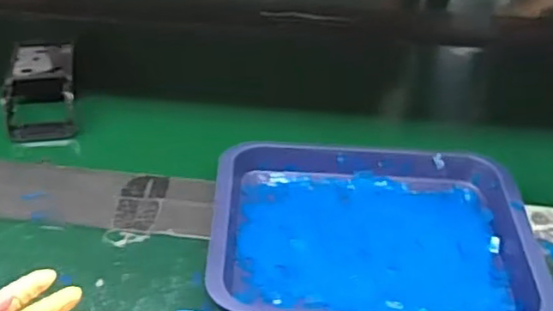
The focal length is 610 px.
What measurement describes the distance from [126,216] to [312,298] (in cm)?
20.3

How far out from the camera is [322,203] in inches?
23.96

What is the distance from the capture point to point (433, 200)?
24.74 inches

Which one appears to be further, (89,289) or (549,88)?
(549,88)

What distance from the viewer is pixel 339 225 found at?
58.5 centimetres

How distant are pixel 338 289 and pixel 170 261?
0.502 feet

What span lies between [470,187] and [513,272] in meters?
0.115

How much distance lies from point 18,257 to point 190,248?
0.524 feet

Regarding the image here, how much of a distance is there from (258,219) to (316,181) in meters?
0.083

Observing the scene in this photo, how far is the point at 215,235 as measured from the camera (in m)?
0.531

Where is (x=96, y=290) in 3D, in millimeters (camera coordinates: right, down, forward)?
(-160, 120, 512)

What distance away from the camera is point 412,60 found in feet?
4.825

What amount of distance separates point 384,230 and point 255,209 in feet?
0.410

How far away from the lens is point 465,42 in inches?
58.22

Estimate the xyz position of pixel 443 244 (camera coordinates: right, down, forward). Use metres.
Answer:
(0.154, 0.086, 0.580)

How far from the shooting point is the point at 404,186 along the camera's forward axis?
644 millimetres

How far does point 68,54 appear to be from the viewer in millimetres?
797

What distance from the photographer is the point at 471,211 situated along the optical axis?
0.619 meters

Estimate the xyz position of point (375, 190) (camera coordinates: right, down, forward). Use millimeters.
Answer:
(98, 38, 633)
